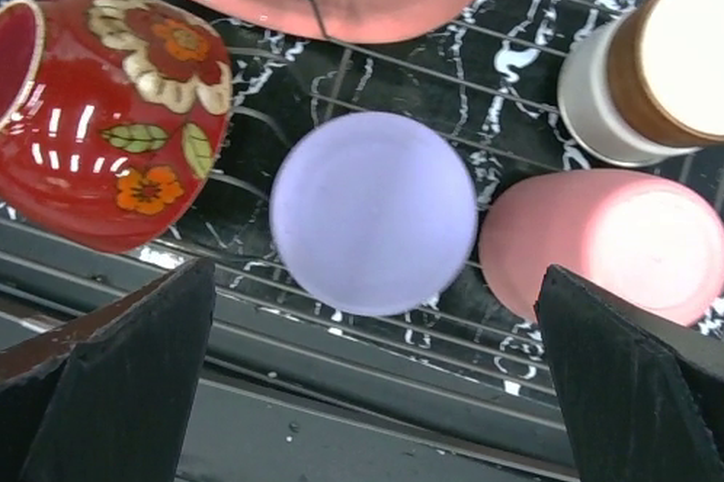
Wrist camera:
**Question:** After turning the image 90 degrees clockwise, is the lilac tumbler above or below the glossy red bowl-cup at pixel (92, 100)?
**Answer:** below

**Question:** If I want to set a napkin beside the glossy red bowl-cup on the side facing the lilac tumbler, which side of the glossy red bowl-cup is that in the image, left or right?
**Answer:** right

